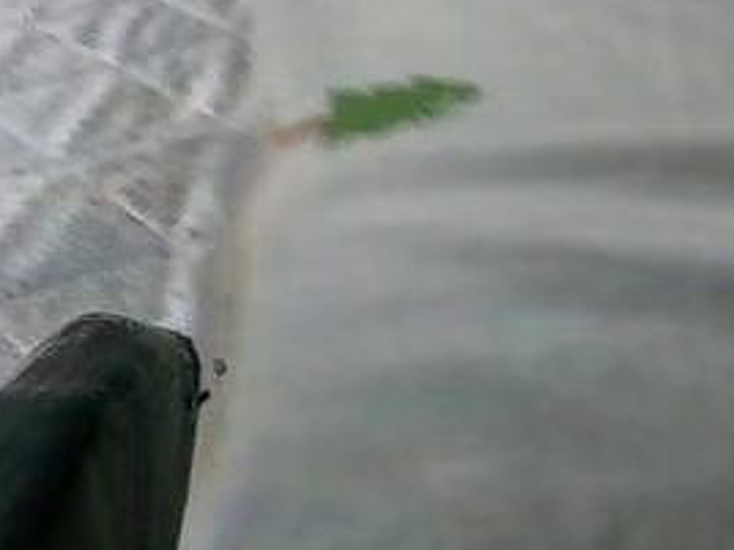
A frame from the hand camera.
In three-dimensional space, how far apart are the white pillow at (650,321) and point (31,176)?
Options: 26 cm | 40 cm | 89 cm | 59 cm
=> 40 cm
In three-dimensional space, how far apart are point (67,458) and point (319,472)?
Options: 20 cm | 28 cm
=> 20 cm
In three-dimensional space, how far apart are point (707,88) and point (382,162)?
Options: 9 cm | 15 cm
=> 9 cm
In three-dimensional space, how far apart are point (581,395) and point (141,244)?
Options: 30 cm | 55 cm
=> 30 cm
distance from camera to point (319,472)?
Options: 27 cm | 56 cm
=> 27 cm
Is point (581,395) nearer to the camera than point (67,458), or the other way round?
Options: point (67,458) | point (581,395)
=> point (67,458)
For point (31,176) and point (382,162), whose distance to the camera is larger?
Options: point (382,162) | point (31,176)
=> point (31,176)
